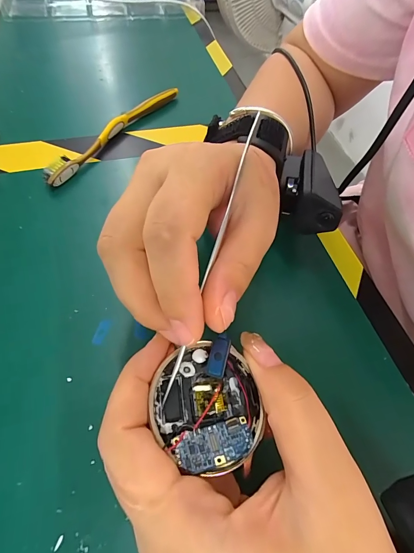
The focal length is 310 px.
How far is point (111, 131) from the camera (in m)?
0.298
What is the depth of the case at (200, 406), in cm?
12.0
